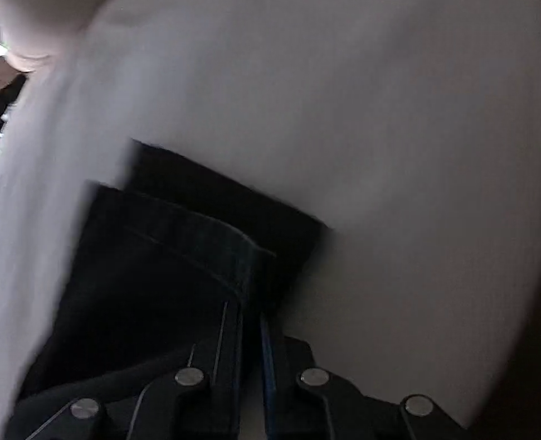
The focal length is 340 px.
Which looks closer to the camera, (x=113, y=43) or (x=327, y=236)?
(x=327, y=236)

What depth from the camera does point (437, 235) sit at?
0.448ft

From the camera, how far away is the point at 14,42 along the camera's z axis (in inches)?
29.06

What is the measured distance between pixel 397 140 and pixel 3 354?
542mm

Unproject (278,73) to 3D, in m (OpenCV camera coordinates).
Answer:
(0.006, -0.102, 0.229)

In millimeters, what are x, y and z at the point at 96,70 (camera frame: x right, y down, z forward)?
(-297, -260, 507)

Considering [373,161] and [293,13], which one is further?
[293,13]

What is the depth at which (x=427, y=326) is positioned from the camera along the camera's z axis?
0.126 m

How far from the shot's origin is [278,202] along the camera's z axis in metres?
0.188

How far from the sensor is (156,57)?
1.195ft

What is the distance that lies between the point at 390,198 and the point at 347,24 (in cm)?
13.7

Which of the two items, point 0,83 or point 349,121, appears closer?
point 349,121

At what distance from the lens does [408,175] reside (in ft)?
0.501

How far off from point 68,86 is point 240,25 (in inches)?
19.59

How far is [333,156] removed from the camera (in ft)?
0.590

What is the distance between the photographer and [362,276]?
0.149m

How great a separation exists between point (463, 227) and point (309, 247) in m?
0.074

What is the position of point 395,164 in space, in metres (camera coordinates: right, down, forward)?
(0.060, -0.027, 0.158)

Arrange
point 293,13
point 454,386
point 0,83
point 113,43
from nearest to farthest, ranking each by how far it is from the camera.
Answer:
point 454,386 < point 293,13 < point 113,43 < point 0,83

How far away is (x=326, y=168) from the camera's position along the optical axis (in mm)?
179

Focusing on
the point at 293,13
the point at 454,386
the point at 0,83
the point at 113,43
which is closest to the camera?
the point at 454,386

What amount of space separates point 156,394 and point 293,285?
0.102 meters

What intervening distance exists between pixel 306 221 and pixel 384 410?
111 mm
